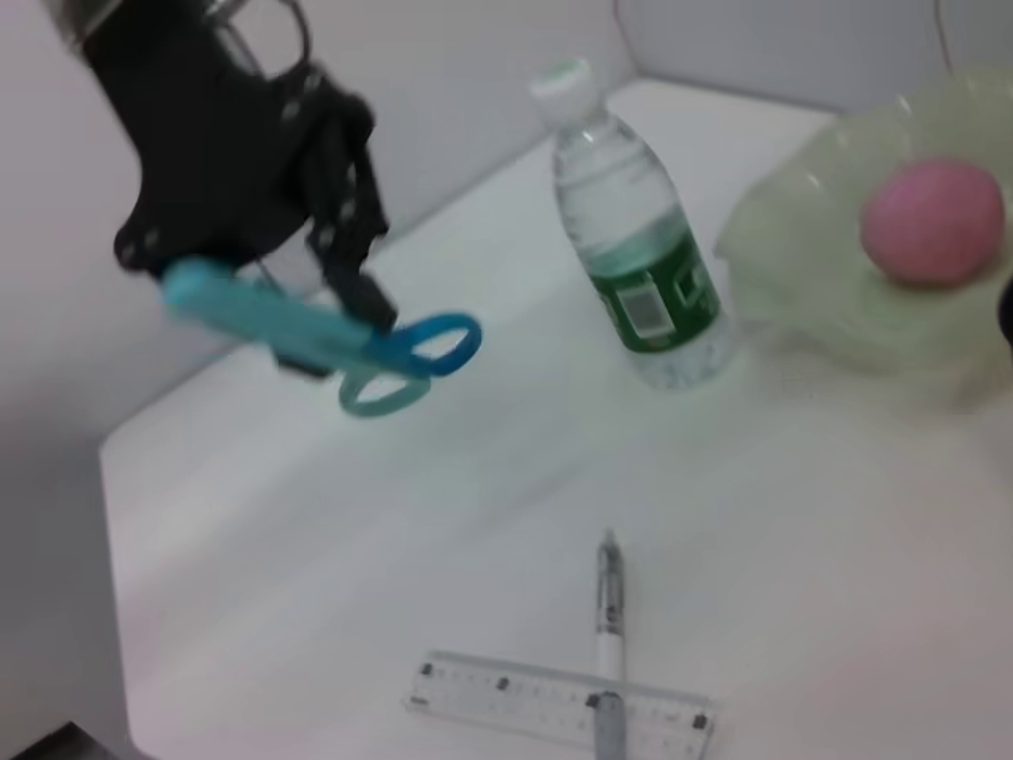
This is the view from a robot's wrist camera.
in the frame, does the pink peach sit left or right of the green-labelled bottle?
right
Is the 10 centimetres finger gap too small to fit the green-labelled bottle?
No
